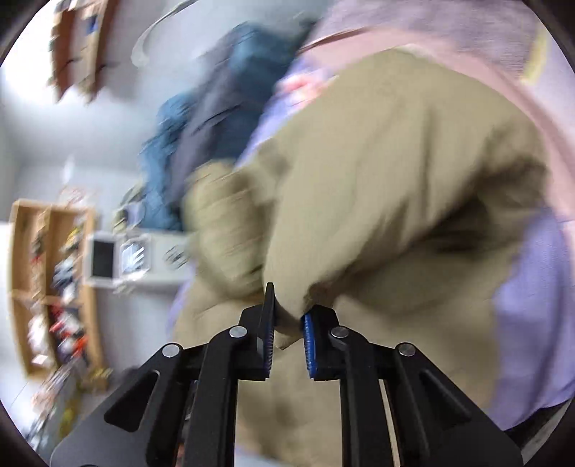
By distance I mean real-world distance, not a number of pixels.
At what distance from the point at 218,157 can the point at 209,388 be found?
966mm

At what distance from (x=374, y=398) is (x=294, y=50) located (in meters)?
1.139

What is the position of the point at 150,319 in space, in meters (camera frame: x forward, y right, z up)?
(1.548, -1.163, -0.731)

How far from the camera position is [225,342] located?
7.3 centimetres

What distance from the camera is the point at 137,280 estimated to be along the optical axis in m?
1.199

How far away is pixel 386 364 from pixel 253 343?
0.051 m

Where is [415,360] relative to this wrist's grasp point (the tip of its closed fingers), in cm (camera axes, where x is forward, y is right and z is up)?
(-7.1, 4.4, -0.7)

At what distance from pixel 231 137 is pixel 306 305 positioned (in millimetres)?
850

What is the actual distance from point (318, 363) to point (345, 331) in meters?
0.018

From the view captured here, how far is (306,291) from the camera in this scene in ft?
0.307

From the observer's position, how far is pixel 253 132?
2.661ft

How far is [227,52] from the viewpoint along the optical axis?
66.4 centimetres

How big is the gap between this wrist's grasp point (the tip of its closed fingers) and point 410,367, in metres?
0.084

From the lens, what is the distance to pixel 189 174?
987mm

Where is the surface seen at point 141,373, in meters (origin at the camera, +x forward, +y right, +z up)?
(0.052, -0.049, -0.047)

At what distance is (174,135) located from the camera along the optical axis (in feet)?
4.452

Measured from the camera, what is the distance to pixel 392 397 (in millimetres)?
54

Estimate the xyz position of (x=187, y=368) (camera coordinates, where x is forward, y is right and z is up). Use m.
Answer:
(0.064, -0.035, -0.048)

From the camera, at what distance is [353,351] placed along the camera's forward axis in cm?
6.7
